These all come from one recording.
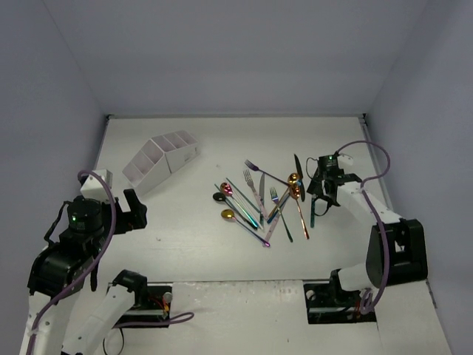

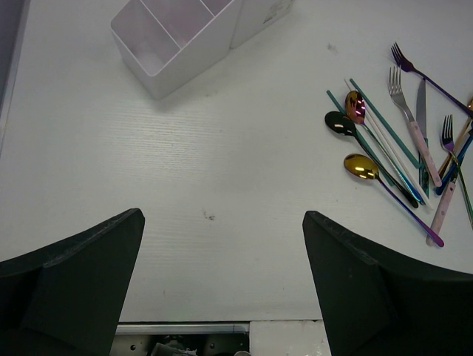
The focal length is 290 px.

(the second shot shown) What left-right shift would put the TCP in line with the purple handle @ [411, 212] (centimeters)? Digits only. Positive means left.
-28.7
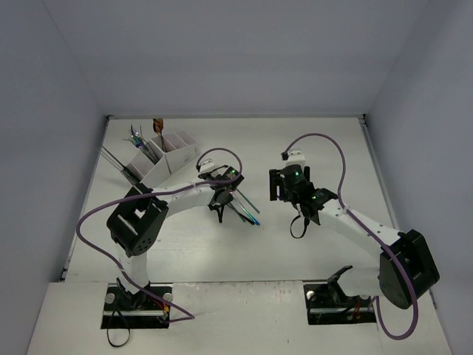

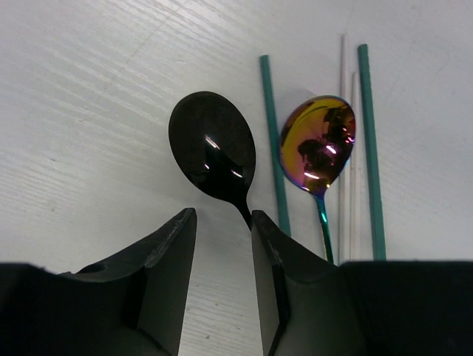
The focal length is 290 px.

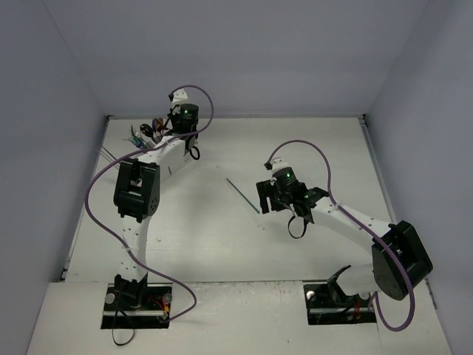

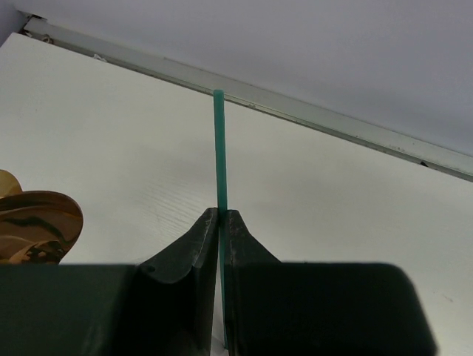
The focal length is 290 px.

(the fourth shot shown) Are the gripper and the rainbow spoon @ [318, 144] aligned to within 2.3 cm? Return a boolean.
false
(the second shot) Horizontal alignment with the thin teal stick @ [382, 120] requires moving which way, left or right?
right
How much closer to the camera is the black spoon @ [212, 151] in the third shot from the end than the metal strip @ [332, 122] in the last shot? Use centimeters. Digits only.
15.5
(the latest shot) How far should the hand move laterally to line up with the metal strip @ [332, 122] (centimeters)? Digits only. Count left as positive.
-10.5
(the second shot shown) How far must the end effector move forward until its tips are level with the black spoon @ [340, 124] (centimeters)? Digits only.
27.8
